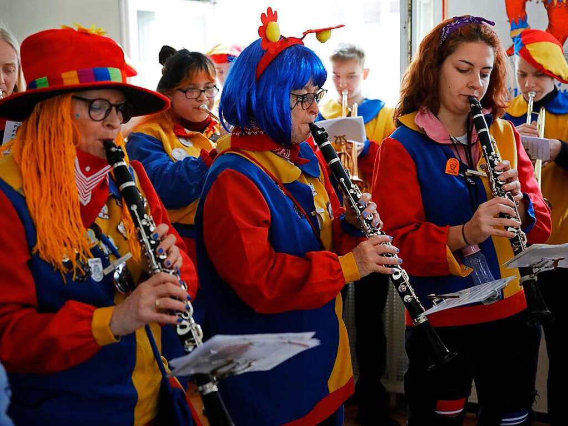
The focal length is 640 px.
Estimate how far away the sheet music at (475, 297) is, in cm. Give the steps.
Edges: (433, 299), (514, 280)
Real span ≈ 21.2 cm
Span in pixels = √((514 − 433)² + (299 − 280)²) = 83 px
Distance from the camera = focal length × real span ÷ span in pixels = 640 × 21.2 ÷ 83 = 163.5 cm
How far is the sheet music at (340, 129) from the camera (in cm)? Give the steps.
Edges: (318, 125), (364, 124)
Real span ≈ 21.2 cm
Span in pixels = √((364 − 318)² + (125 − 124)²) = 46 px
Distance from the camera = focal length × real span ÷ span in pixels = 640 × 21.2 ÷ 46 = 295.0 cm
